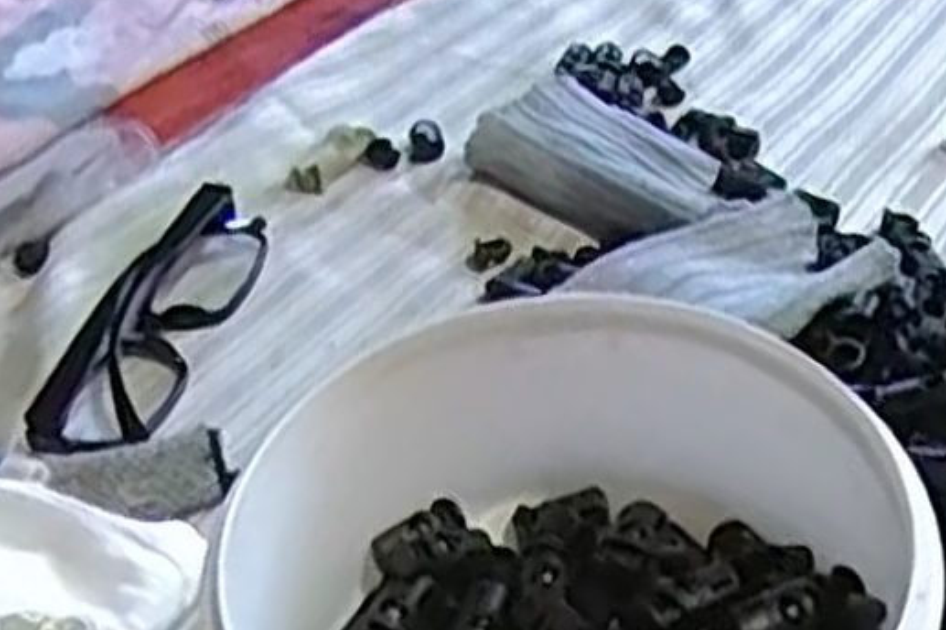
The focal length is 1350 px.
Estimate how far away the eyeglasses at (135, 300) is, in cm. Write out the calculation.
Endpoints: (225, 184), (44, 454)
Actual size: about 11.9 cm
Size in the image = sqrt((225 - 44)^2 + (454 - 184)^2) = 325 px
Distance from the camera = focal length * actual size / size in the image = 1350 * 11.9 / 325 = 49.4 cm
